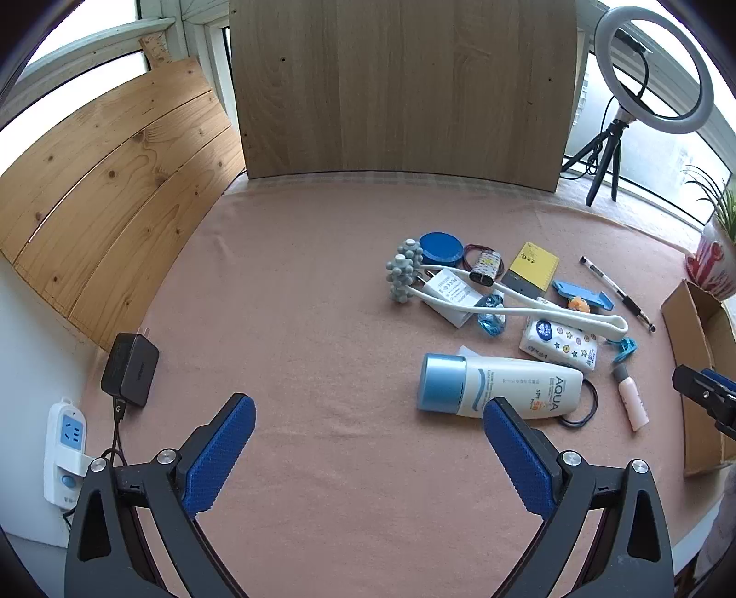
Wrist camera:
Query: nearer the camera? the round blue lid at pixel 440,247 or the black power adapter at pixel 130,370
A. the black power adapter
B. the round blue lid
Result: A
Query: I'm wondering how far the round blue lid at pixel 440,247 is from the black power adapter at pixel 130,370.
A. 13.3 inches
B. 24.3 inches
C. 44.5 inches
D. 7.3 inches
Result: A
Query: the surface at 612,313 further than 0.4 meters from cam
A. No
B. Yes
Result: A
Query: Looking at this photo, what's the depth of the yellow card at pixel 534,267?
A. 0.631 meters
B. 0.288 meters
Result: B
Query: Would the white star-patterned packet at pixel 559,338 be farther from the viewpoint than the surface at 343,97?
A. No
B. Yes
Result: A
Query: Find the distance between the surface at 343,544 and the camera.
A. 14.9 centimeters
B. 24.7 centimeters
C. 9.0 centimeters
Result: A
